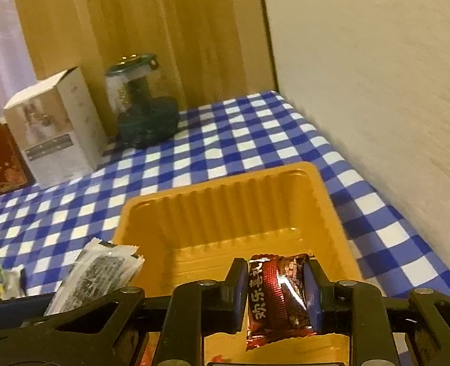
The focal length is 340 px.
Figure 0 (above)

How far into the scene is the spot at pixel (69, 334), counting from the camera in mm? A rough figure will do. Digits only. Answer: 66
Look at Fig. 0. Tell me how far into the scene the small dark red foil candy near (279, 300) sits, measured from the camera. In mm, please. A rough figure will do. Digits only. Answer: 126
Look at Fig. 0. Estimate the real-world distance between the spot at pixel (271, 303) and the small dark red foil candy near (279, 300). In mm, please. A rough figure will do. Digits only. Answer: 3
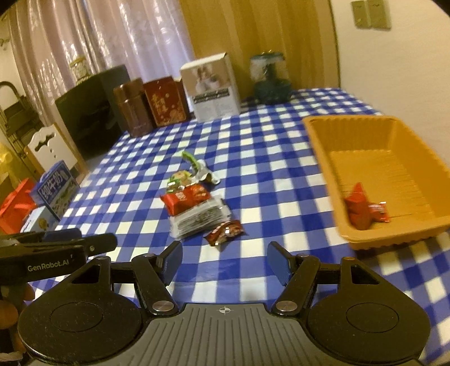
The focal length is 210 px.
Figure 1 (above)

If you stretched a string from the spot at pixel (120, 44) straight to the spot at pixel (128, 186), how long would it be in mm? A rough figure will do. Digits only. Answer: 1467
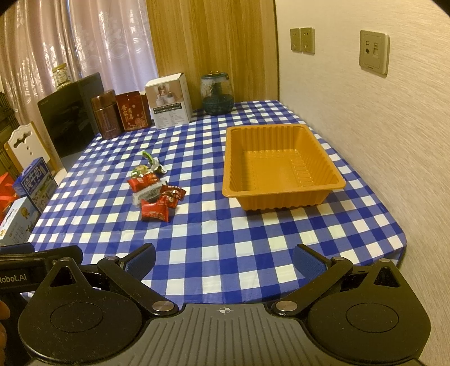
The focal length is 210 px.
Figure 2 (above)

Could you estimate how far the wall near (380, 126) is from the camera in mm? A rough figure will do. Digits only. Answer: 325
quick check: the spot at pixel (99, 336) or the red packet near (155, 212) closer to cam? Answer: spot at pixel (99, 336)
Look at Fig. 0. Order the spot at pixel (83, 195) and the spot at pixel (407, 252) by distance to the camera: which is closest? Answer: spot at pixel (407, 252)
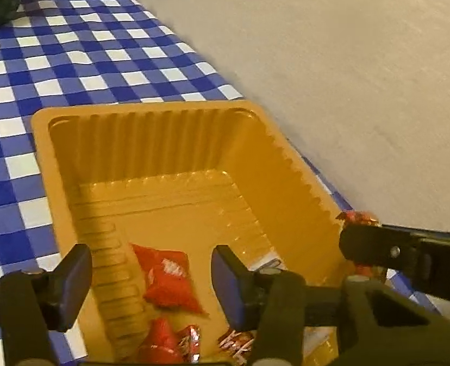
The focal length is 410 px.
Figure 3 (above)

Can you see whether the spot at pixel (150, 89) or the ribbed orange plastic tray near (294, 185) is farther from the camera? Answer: spot at pixel (150, 89)
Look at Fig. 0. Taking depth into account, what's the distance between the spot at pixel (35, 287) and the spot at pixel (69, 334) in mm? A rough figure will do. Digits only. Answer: 417
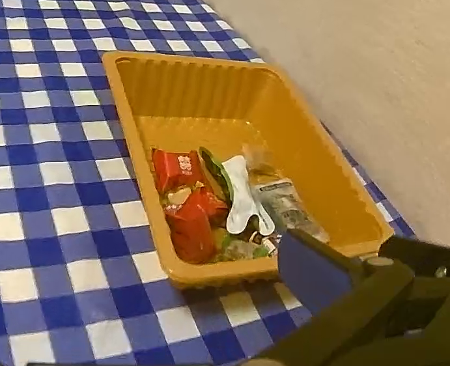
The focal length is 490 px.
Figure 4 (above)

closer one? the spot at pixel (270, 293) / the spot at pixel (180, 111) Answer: spot at pixel (270, 293)
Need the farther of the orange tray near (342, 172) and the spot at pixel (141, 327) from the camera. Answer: orange tray near (342, 172)
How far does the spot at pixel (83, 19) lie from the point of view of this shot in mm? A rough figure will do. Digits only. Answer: 631
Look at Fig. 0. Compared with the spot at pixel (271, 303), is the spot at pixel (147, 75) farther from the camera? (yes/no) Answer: yes
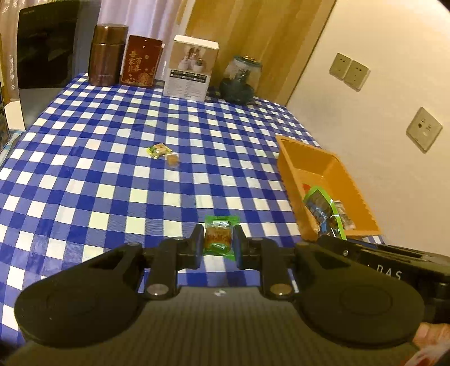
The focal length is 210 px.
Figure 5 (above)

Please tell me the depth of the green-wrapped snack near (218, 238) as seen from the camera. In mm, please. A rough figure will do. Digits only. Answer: 140
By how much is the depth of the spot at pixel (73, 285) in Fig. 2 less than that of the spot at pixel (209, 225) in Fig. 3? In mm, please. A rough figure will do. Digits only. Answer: 297
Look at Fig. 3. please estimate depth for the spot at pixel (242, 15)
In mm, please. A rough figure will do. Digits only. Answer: 489
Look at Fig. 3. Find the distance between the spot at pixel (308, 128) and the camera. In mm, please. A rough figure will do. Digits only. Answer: 459
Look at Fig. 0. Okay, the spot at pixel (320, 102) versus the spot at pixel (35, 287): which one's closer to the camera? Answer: spot at pixel (35, 287)
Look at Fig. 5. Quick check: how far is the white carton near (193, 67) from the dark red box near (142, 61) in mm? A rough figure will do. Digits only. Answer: 160
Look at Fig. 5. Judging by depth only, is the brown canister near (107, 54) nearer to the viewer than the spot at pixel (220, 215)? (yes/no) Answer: no
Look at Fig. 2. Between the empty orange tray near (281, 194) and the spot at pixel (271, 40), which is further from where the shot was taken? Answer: spot at pixel (271, 40)
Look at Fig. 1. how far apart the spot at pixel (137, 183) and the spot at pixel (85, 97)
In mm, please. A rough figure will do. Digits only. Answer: 656
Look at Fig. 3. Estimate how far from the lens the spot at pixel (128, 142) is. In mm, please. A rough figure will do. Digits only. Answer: 335
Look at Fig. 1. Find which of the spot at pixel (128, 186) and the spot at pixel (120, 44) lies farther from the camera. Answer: spot at pixel (120, 44)
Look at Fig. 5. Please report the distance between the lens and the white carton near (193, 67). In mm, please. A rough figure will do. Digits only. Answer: 553
